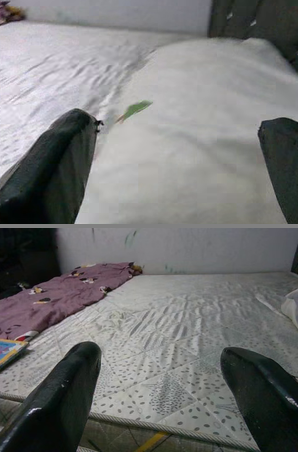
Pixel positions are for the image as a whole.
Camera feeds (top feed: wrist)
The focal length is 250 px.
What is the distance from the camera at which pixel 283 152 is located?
3.30 inches

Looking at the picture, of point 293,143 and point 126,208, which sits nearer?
point 293,143

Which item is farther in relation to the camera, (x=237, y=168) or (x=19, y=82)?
(x=19, y=82)

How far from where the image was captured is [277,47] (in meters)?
0.54

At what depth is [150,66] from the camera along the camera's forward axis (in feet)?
1.42

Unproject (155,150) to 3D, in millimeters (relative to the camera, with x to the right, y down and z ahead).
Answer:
(7, 36, 237)

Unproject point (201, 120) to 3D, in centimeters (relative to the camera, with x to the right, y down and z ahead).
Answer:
(5.2, 0.8, 24.4)

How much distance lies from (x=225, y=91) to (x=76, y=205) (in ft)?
0.78

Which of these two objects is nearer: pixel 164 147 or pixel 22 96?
pixel 164 147

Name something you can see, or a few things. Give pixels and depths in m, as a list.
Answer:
- blurred pillow (207, 152): 0.215 m

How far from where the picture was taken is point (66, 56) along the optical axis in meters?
0.91

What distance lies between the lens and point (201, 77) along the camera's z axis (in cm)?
31.5

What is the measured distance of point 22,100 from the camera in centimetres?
59.9

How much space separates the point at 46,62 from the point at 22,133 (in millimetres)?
428

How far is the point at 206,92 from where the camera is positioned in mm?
284

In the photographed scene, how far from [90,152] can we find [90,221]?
0.522 ft

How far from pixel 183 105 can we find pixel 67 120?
19.8 centimetres

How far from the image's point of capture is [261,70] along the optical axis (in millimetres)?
334
